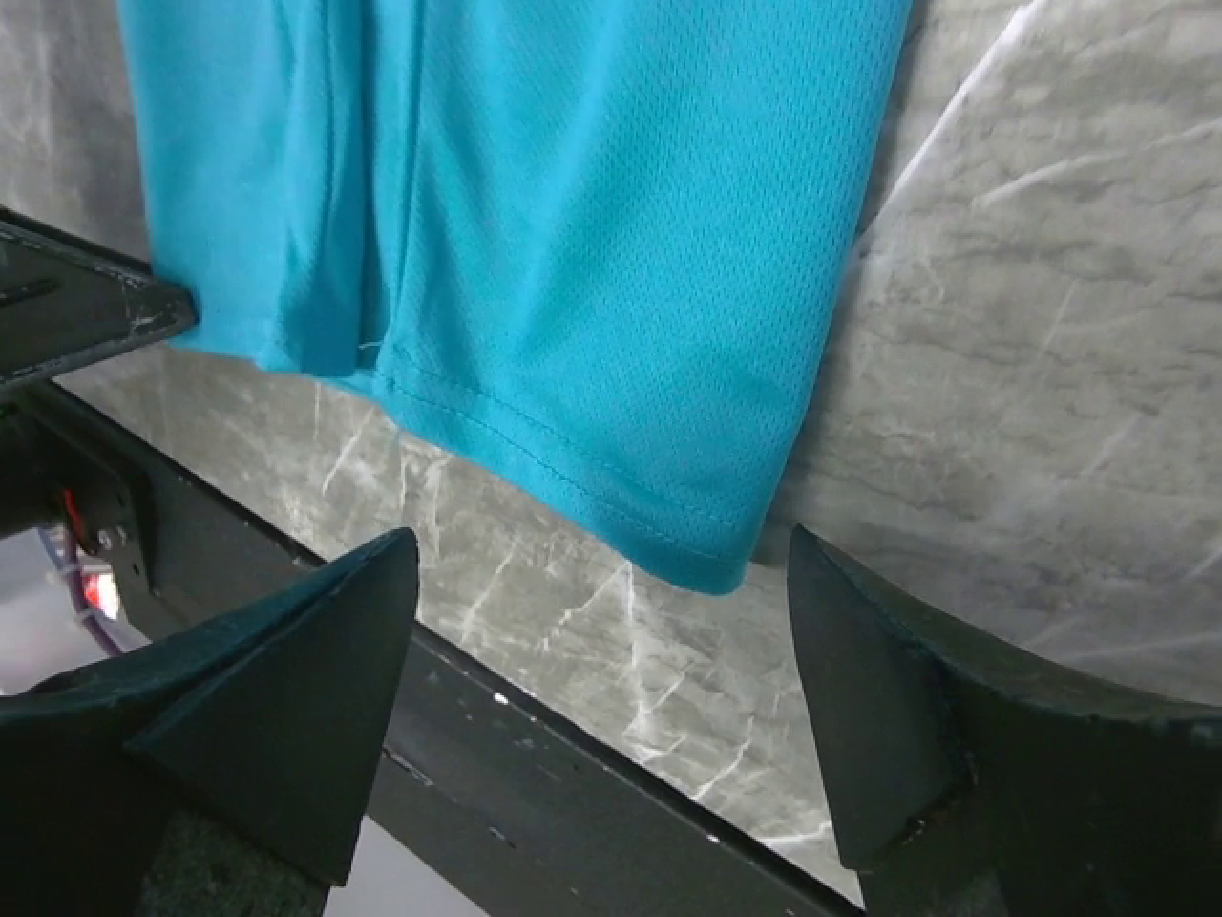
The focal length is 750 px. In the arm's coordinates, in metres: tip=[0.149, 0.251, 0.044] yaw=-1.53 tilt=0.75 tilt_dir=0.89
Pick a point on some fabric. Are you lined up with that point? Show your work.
Fabric: pixel (548, 228)
Going straight down, the gripper lands at: (649, 513)
Offset right in the picture ≈ -0.034 m
Offset up in the picture ≈ 0.056 m
Picture right, in the arm's axes = (cos(yaw), sin(yaw)) = (cos(-1.53), sin(-1.53)) = (0.041, -0.999)
Picture up, in the arm's axes = (-sin(yaw), cos(yaw)) = (0.999, 0.041)
Move = offset right × picture right + offset up × picture up = -0.034 × (0.041, -0.999) + 0.056 × (0.999, 0.041) = (0.055, 0.036) m
Target = tip + move = (0.149, 0.251) + (0.055, 0.036) = (0.204, 0.287) m
Distance to move = √(0.055² + 0.036²) = 0.066 m
Lined up (within 0.02 m)? 0.066 ≥ 0.02, so no
